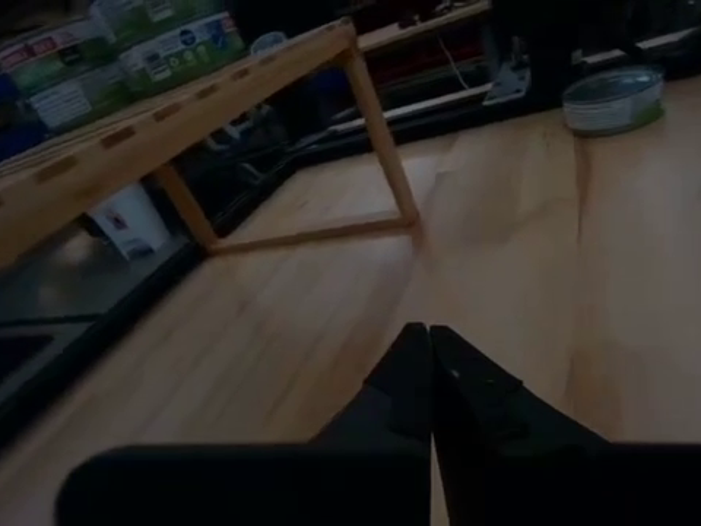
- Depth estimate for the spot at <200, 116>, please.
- 0.214 m
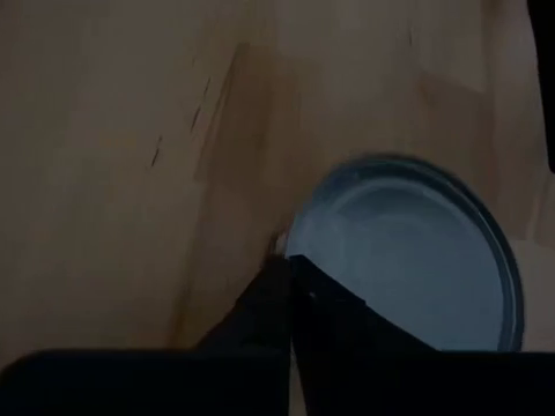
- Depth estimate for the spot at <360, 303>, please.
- 0.077 m
